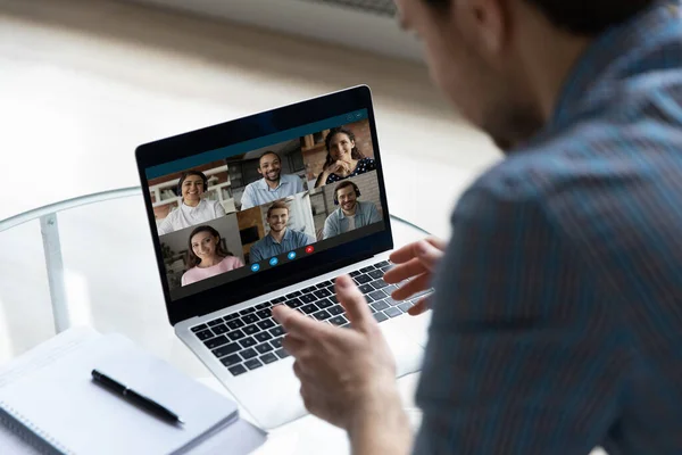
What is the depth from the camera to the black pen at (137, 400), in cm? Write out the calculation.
Opposite edges: (91, 374), (182, 422)
Real span parallel to the image plane ≈ 11.5 cm
Apparent span = √((182 − 91)² + (422 − 374)²) = 103 px
Focal length ≈ 1000 px
Depth = focal length × real span ÷ apparent span = 1000 × 11.5 ÷ 103 = 111.7 cm
